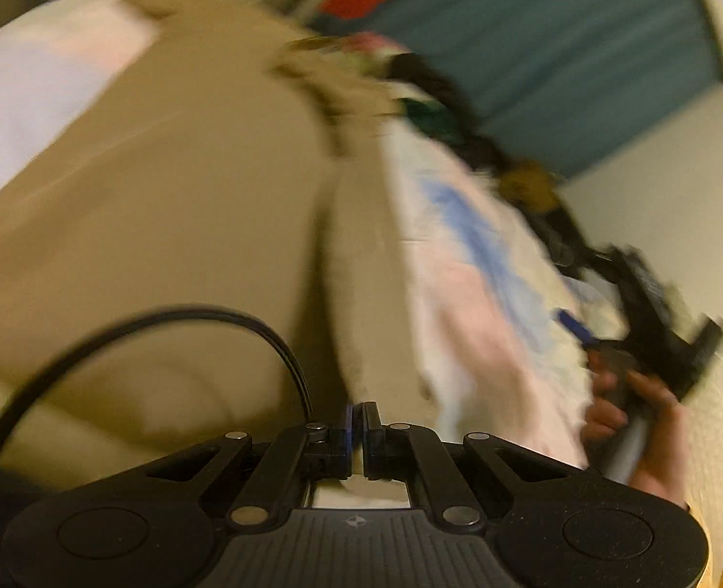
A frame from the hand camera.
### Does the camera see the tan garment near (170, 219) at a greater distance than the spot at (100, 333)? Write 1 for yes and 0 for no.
1

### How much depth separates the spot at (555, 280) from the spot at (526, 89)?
50.9 cm.

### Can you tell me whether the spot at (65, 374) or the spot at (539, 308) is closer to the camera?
The spot at (65, 374).

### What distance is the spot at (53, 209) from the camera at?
15.5 cm.

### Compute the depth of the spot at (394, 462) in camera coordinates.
9.8 cm.

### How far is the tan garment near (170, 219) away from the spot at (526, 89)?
184.6 cm.

